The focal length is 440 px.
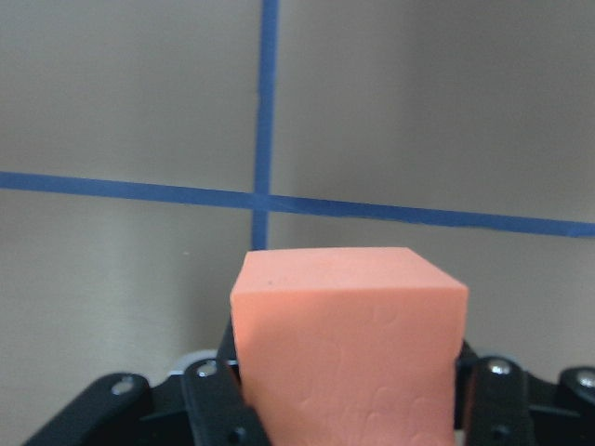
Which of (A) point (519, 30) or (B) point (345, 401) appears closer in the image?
(B) point (345, 401)

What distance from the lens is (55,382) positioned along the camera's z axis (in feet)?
0.88

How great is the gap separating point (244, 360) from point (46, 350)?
213 mm

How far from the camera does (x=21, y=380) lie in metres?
0.27

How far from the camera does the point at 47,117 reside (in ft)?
0.82

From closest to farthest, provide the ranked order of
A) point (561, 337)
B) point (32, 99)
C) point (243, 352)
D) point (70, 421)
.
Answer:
point (70, 421), point (243, 352), point (32, 99), point (561, 337)

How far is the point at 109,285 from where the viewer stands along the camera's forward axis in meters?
0.26

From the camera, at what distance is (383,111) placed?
26.0 centimetres

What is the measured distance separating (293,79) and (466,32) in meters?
0.11

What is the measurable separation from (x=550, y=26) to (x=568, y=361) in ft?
0.70

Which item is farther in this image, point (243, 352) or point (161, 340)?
point (161, 340)

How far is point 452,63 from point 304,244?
140 millimetres

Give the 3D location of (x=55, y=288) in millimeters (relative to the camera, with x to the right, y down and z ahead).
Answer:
(-151, 41, 262)

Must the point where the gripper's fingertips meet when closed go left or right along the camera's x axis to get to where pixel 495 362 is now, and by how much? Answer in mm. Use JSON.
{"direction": "right", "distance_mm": 37}

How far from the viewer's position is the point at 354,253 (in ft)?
0.51

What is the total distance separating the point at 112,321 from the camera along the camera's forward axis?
0.871ft

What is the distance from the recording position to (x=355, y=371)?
0.11 meters

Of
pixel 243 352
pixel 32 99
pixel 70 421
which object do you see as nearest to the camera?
pixel 70 421

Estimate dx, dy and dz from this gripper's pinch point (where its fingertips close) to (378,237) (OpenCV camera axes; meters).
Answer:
(0.034, -0.029, 0.109)

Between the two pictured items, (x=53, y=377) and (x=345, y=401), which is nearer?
(x=345, y=401)

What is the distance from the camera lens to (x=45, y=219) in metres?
0.26

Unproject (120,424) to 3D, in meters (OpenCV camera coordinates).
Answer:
(-0.038, 0.042, 0.090)

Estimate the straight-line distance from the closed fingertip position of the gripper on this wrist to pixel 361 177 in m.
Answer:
0.13

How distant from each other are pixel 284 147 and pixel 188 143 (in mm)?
57

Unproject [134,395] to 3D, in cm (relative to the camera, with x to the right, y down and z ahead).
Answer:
(-3.8, 3.9, 9.8)

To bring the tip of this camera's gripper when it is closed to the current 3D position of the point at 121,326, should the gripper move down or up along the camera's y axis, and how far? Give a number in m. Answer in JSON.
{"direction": "down", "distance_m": 0.026}

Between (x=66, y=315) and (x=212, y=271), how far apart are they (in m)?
0.09
